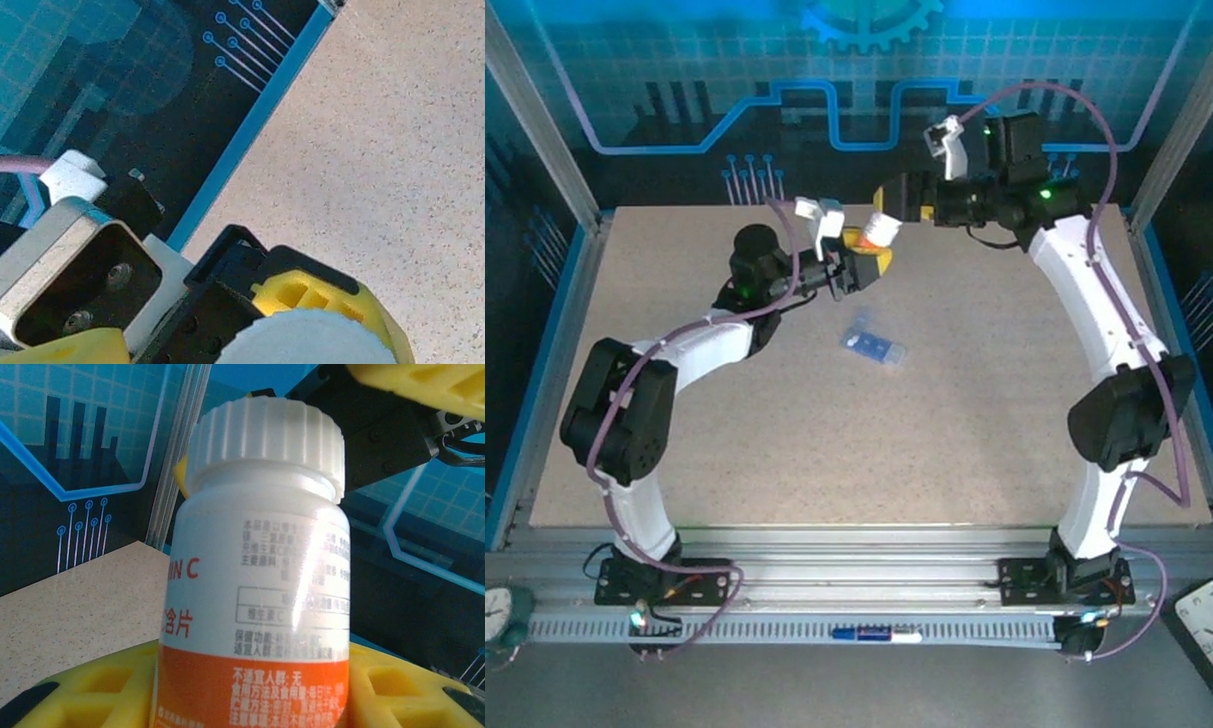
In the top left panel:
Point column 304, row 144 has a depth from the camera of 66.1 cm.
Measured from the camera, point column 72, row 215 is 14.6 cm away.
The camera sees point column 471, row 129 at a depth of 47.2 cm.
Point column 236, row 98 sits 80.0 cm from the camera.
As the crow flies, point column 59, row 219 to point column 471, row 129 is 44.6 cm.
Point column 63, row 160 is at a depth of 17.9 cm.
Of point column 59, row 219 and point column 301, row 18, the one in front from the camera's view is point column 59, row 219.
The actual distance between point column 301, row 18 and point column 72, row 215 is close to 73.5 cm.
